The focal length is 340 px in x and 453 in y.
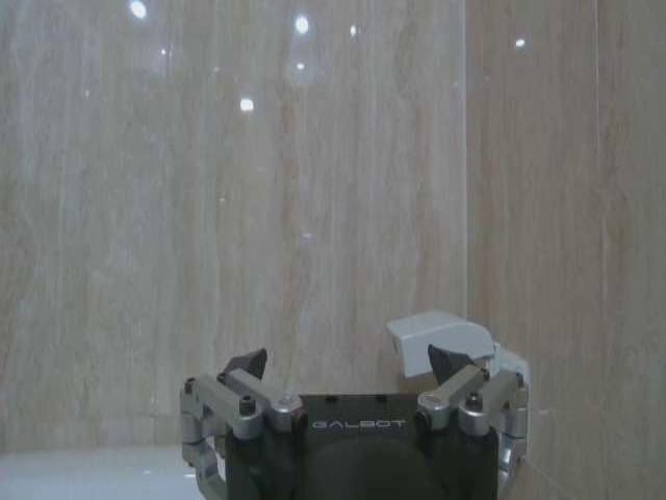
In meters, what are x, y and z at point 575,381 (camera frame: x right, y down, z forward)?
(0.221, 0.085, 0.308)

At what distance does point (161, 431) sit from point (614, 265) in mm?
539

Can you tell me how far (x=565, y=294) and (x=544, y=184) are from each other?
0.089 m

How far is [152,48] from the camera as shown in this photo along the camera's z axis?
0.500 meters

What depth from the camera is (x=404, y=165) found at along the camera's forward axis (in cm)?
51.9

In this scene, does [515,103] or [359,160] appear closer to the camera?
[515,103]

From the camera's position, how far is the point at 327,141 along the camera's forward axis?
20.19 inches

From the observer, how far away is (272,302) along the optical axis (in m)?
0.492

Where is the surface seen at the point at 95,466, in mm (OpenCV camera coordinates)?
(-256, 164, 353)

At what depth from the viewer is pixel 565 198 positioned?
12.72 inches

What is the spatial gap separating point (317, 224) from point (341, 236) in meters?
0.038

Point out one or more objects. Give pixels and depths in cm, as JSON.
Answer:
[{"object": "white wall box", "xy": [441, 333], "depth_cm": 37.4}]

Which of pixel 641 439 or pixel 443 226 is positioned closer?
pixel 641 439

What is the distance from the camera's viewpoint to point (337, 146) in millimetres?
514

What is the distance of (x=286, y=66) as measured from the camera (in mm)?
515

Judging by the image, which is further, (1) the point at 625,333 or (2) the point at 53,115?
(2) the point at 53,115

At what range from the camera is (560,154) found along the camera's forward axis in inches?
13.01

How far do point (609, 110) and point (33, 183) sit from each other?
0.686 m
